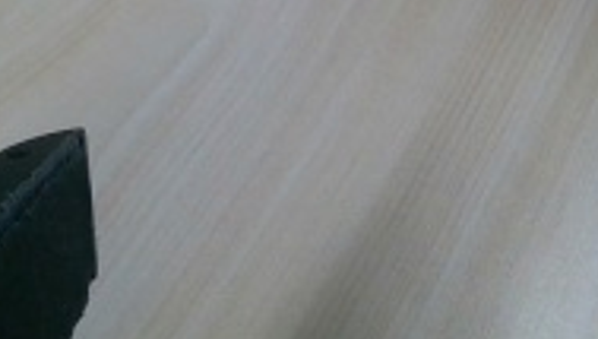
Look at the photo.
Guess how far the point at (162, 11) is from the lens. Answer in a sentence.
The point at (162, 11) appears at a camera distance of 19.4 centimetres.
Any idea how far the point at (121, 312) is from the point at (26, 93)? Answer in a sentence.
The distance of the point at (121, 312) from the point at (26, 93) is about 6.5 centimetres.
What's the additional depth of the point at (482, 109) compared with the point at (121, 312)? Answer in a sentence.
Taking the point at (121, 312) as the reference, the point at (482, 109) is farther away by 3.0 centimetres.
